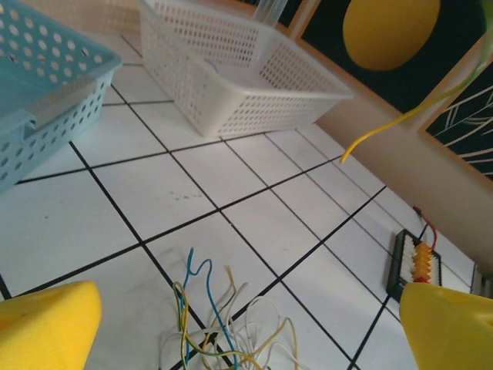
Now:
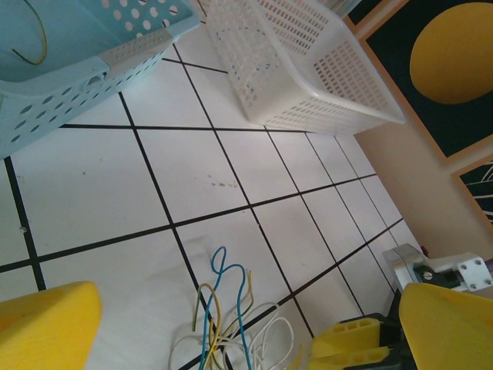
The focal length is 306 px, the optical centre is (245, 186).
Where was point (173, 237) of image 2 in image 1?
[145, 253]
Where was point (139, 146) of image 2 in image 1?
[96, 182]
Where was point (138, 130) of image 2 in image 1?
[93, 169]
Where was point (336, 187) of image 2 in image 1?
[307, 174]
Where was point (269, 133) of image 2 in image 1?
[227, 142]
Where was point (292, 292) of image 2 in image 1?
[278, 277]
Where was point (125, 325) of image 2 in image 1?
[108, 339]
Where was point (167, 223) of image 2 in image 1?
[136, 242]
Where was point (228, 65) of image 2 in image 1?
[171, 94]
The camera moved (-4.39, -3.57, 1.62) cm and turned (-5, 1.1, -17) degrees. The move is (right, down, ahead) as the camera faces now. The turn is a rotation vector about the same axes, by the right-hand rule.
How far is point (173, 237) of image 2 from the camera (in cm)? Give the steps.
Same point in image 1: (145, 253)
Lens distortion: small
Without the rotation = (145, 253) rotated by (5, -1.1, 17) degrees = (128, 194)
Parallax in x = 128 - 173 = -45 px
Pixels from centre = 128 - 245 = -117 px
Depth = (focal length * move right - pixels from centre * move ahead) / parallax = (306 * (-4.39) - (-117) * 1.62) / (-45) = (-1343.34 - (-189.54)) / (-45) = -1153.8 / (-45) = 25.6 cm
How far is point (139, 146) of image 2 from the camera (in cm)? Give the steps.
Same point in image 1: (96, 182)
Lens distortion: small
Without the rotation = (96, 182) rotated by (5, -1.1, 17) degrees = (99, 110)
Parallax in x = 99 - 139 = -40 px
Pixels from centre = 99 - 245 = -146 px
Depth = (focal length * move right - pixels from centre * move ahead) / parallax = (306 * (-4.39) - (-146) * 1.62) / (-40) = (-1343.34 - (-236.52)) / (-40) = -1106.82 / (-40) = 27.7 cm
